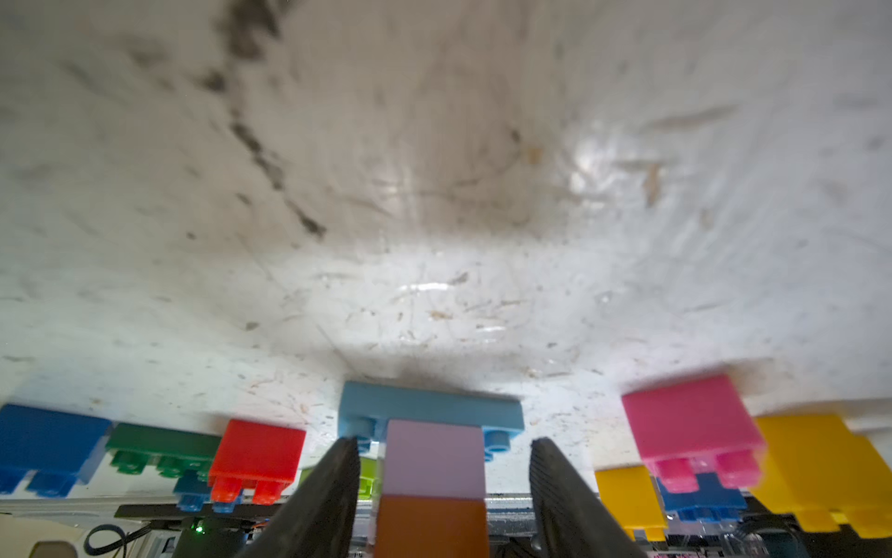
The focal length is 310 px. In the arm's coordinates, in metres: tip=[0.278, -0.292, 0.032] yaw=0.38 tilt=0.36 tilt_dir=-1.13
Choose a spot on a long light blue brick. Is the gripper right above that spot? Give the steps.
Long light blue brick: at (429, 403)
Where the gripper would land: (444, 454)
Error right in the picture: about -0.004 m
Error up in the picture: about 0.003 m
Picture right, in the arm's axes = (cos(yaw), sin(yaw)) = (cos(0.38), sin(0.38)) = (0.929, 0.371)
Picture up, in the arm's axes = (-sin(yaw), cos(yaw)) = (-0.371, 0.929)
Move = error right * picture right + error up * picture up = -0.004 * (0.929, 0.371) + 0.003 * (-0.371, 0.929) = (-0.005, 0.001) m
New position = tip + move = (0.278, -0.292) + (-0.005, 0.001) = (0.273, -0.291) m
Distance to move = sqrt((-0.005)^2 + 0.001^2) = 0.005 m
Lined up (within 0.02 m)? 0.005 < 0.02, so yes
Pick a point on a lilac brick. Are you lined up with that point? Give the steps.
Lilac brick: at (434, 456)
Where the gripper would land: (444, 454)
Error right in the picture: about -0.002 m
Error up in the picture: about 0.000 m
Picture right, in the arm's axes = (cos(yaw), sin(yaw)) = (cos(0.38), sin(0.38)) = (0.929, 0.371)
Picture up, in the arm's axes = (-sin(yaw), cos(yaw)) = (-0.371, 0.929)
Move = error right * picture right + error up * picture up = -0.002 * (0.929, 0.371) + 0.000 * (-0.371, 0.929) = (-0.002, -0.001) m
New position = tip + move = (0.278, -0.292) + (-0.002, -0.001) = (0.276, -0.293) m
Distance to move = sqrt((-0.002)^2 + (-0.001)^2) = 0.002 m
Lined up (within 0.02 m)? 0.002 < 0.02, so yes
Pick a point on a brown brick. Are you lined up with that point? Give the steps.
Brown brick: at (431, 526)
Where the gripper would land: (444, 454)
Error right in the picture: about -0.004 m
Error up in the picture: about -0.002 m
Picture right, in the arm's axes = (cos(yaw), sin(yaw)) = (cos(0.38), sin(0.38)) = (0.929, 0.371)
Picture up, in the arm's axes = (-sin(yaw), cos(yaw)) = (-0.371, 0.929)
Move = error right * picture right + error up * picture up = -0.004 * (0.929, 0.371) + (-0.002) * (-0.371, 0.929) = (-0.003, -0.003) m
New position = tip + move = (0.278, -0.292) + (-0.003, -0.003) = (0.275, -0.295) m
Distance to move = sqrt((-0.003)^2 + (-0.003)^2) = 0.004 m
Lined up (within 0.02 m)? 0.004 < 0.02, so yes
